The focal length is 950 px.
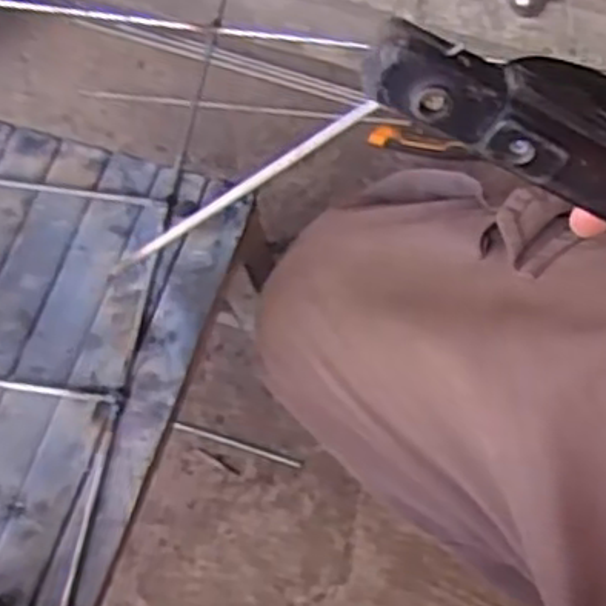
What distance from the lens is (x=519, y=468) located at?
0.399 meters

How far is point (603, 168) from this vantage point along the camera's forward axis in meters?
0.319

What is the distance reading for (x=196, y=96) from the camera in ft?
3.054

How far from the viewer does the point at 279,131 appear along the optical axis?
90.6 centimetres

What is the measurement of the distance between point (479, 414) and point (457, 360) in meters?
0.025

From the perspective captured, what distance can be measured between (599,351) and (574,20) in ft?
1.691

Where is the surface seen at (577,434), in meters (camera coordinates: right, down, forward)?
(0.115, 0.055, 0.387)

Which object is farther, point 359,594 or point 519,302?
point 359,594

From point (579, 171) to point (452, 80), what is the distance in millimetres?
55

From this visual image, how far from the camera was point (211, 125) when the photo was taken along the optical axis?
35.59 inches

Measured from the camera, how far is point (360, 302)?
1.429 feet

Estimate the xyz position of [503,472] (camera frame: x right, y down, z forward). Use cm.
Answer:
(8.7, 7.4, 40.5)

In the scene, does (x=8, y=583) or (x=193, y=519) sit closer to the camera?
(x=8, y=583)

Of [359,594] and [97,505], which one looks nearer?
[97,505]

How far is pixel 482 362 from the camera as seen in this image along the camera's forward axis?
15.76 inches

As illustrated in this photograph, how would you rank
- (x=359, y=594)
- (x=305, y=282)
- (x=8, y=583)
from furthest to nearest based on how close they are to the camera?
(x=359, y=594), (x=305, y=282), (x=8, y=583)

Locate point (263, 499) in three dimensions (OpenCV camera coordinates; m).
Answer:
(-0.033, 0.166, 0.800)

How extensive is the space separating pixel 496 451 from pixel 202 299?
14.9 cm

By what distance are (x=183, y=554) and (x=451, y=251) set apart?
0.463 metres

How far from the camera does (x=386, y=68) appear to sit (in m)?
0.299

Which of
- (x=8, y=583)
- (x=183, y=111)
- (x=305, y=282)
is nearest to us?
(x=8, y=583)

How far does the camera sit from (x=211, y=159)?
90.3 cm

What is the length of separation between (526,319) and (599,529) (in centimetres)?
9.5
